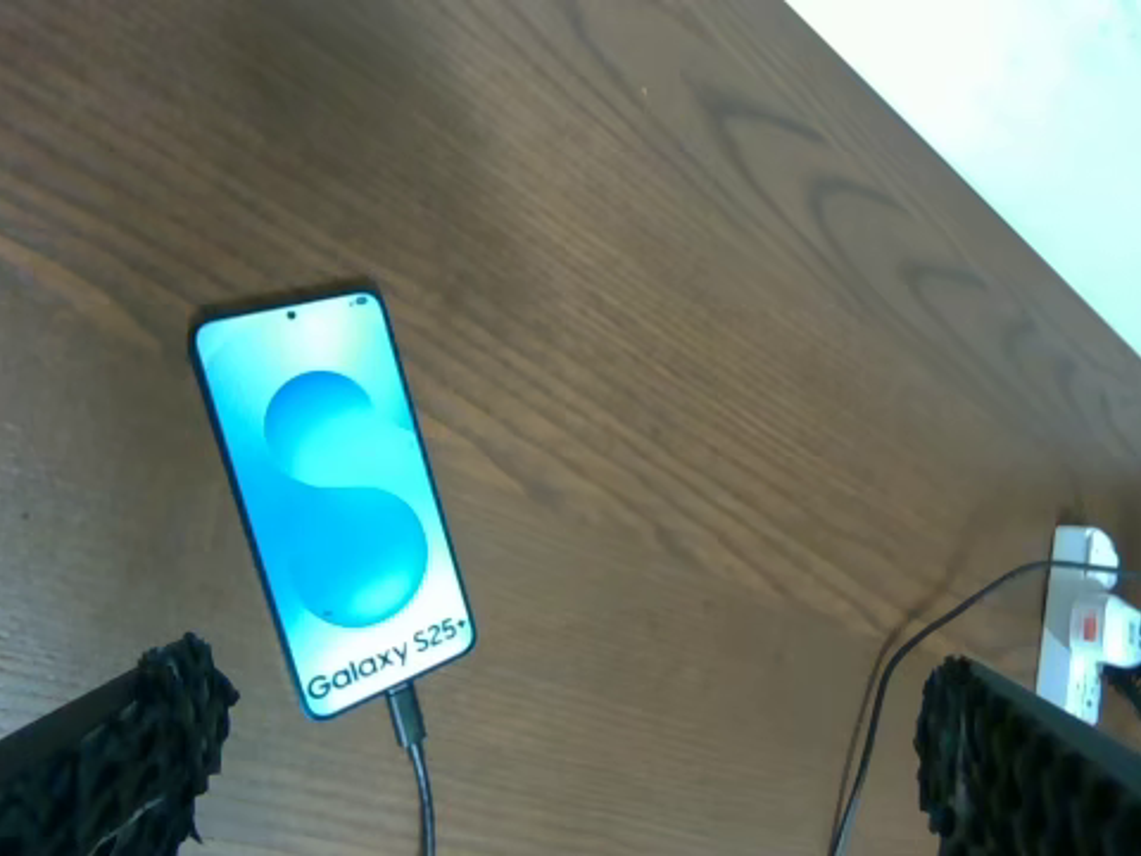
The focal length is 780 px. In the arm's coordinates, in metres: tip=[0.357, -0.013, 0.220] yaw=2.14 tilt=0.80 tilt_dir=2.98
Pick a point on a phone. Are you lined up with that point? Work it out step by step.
Phone: pixel (298, 367)
Where the gripper would land, going straight down: (212, 574)
Gap right in the image ~ 0.025 m
Gap up in the image ~ 0.078 m
Image right, in the arm's axes = (cos(yaw), sin(yaw)) = (cos(2.14), sin(2.14)) = (-0.539, 0.842)
Image up, in the arm's axes = (-sin(yaw), cos(yaw)) = (-0.842, -0.539)
Move = gap right * image right + gap up * image up = 0.025 * (-0.539, 0.842) + 0.078 * (-0.842, -0.539) = (-0.079, -0.021) m
Goal = tip + move = (0.357, -0.013) + (-0.079, -0.021) = (0.278, -0.034) m
Length of the move = sqrt((-0.079)**2 + (-0.021)**2) = 0.082 m
Lined up (within 0.02 m)? 0.082 >= 0.02, so no
